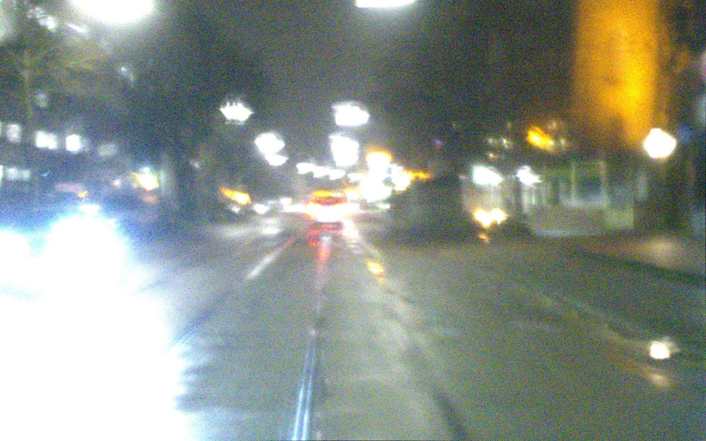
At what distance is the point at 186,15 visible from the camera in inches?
2683

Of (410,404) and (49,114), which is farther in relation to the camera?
(49,114)

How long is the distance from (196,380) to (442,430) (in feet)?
9.79

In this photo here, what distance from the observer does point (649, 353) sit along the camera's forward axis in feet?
42.9

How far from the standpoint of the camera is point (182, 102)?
69842mm

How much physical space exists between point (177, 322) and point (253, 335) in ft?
5.23

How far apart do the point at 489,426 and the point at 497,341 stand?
201 inches

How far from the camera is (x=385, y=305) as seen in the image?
17.9 metres

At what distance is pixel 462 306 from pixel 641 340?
4.46 m

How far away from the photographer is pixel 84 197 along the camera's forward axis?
4613 centimetres

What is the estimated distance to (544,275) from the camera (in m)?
25.2

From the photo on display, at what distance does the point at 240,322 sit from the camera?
1479cm

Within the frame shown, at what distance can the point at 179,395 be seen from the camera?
32.4 ft

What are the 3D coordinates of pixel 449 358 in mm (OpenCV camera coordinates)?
(954, 1360, 12102)

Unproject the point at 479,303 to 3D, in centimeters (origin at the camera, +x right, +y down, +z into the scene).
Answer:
(191, 128, 1871)

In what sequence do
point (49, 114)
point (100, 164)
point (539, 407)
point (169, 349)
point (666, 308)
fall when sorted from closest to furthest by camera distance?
point (539, 407), point (169, 349), point (666, 308), point (49, 114), point (100, 164)

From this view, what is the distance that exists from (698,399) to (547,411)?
1.56m

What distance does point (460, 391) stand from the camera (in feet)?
33.4

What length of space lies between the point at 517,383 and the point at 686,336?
14.0 ft

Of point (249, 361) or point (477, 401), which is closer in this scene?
point (477, 401)

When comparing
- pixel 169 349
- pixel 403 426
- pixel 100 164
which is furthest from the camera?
pixel 100 164

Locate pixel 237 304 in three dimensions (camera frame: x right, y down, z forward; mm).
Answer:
(-1634, 1266, 18190)

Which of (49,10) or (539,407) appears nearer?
(539,407)
